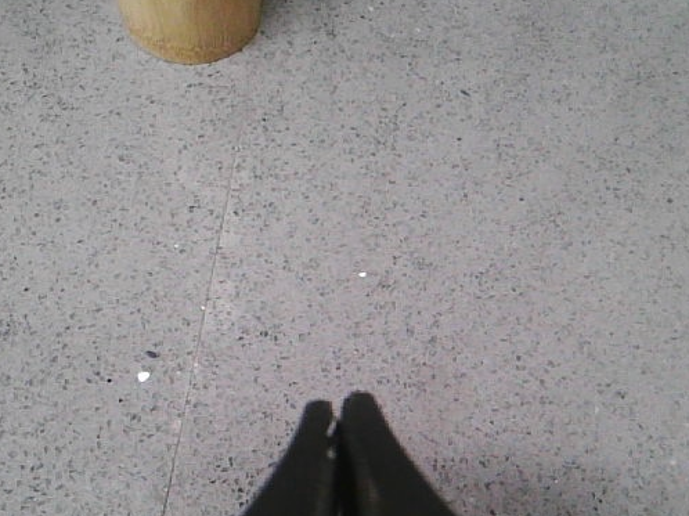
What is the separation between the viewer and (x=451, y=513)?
0.258 ft

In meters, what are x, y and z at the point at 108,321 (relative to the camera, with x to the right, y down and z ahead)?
(-0.107, 0.029, 0.310)

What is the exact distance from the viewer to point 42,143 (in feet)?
1.143

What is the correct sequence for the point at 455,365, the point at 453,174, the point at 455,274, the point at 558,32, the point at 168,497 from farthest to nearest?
the point at 558,32
the point at 453,174
the point at 455,274
the point at 455,365
the point at 168,497

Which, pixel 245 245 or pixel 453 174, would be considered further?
pixel 453 174

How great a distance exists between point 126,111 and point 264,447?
0.631 ft

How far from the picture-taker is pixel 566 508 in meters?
0.294

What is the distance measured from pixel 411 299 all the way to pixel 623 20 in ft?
0.803

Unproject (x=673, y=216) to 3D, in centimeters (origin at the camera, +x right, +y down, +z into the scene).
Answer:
(17.6, -2.2, 37.0)

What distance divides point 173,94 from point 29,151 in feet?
0.260

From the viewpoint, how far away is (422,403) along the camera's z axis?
0.308 meters

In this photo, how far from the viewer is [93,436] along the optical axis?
28.6 centimetres

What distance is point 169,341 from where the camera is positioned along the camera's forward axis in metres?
0.308

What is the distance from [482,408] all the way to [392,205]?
11.2cm

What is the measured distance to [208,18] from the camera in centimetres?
35.5

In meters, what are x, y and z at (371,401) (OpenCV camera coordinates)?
(0.004, 0.024, 0.113)

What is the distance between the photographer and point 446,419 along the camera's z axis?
1.004 feet

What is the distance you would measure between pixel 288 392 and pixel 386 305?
0.064 m

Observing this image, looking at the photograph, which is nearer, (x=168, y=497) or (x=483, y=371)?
(x=168, y=497)

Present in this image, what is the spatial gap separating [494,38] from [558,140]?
3.12 inches

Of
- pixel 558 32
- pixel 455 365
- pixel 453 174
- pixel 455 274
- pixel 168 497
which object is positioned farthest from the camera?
pixel 558 32

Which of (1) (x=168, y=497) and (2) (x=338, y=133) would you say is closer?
(1) (x=168, y=497)

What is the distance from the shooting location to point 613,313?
0.340 metres
